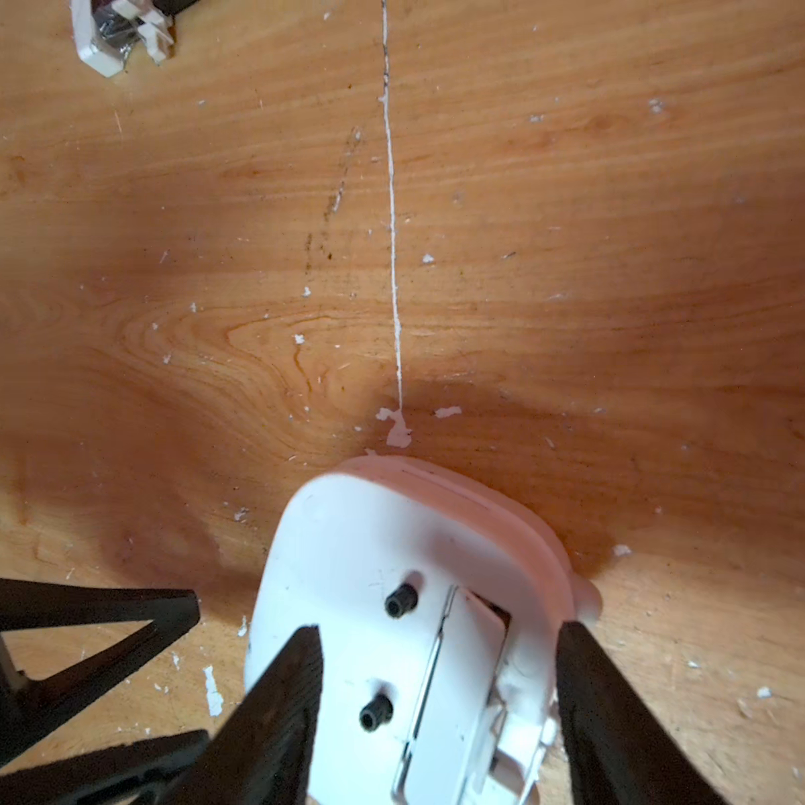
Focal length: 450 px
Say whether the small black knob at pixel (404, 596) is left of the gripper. Yes.
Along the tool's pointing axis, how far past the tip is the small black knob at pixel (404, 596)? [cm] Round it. Roughly 2 centimetres.
